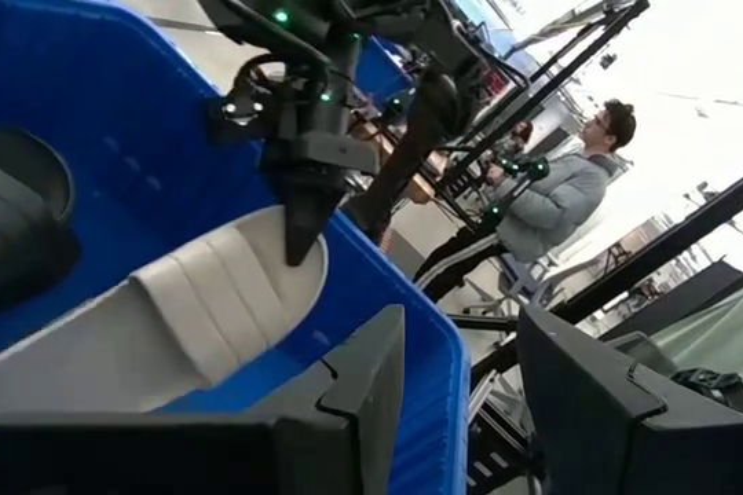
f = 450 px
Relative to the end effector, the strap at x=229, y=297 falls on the left.
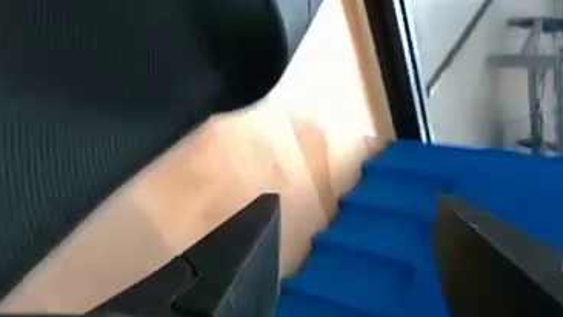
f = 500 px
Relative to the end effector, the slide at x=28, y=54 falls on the left.
